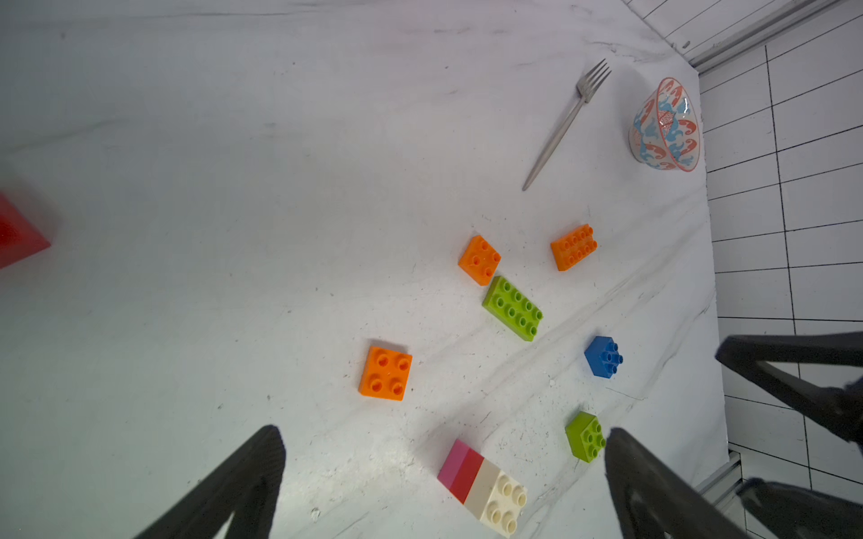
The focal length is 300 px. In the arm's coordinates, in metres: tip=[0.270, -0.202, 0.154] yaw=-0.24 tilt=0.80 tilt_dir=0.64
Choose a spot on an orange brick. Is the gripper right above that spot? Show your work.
Orange brick: pixel (388, 365)
Going straight down, the gripper lands at: (337, 369)
Error right in the image ≈ 0.033 m
Error up in the image ≈ 0.001 m
Image right, in the arm's axes = (cos(yaw), sin(yaw)) = (cos(-0.24), sin(-0.24)) = (0.971, -0.238)
Image up, in the arm's axes = (-sin(yaw), cos(yaw)) = (0.238, 0.971)
Move = error right × image right + error up × image up = 0.033 × (0.971, -0.238) + 0.001 × (0.238, 0.971) = (0.032, -0.007) m
Target = tip + move = (0.270, -0.202) + (0.032, -0.007) = (0.302, -0.209) m
Distance to move = √(0.032² + (-0.007)²) = 0.033 m
Lined up (within 0.02 m)? 0.033 ≥ 0.02, so no
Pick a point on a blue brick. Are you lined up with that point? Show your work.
Blue brick: pixel (603, 358)
Going straight down, the gripper lands at: (337, 369)
Error right in the image ≈ 0.280 m
Error up in the image ≈ -0.013 m (as if seen from straight overhead; perspective puts the point's pixel above the landing spot)
Image right, in the arm's axes = (cos(yaw), sin(yaw)) = (cos(-0.24), sin(-0.24)) = (0.971, -0.238)
Image up, in the arm's axes = (-sin(yaw), cos(yaw)) = (0.238, 0.971)
Move = error right × image right + error up × image up = 0.280 × (0.971, -0.238) + (-0.013) × (0.238, 0.971) = (0.269, -0.079) m
Target = tip + move = (0.270, -0.202) + (0.269, -0.079) = (0.539, -0.281) m
Distance to move = √(0.269² + (-0.079)²) = 0.280 m
Lined up (within 0.02 m)? 0.280 ≥ 0.02, so no
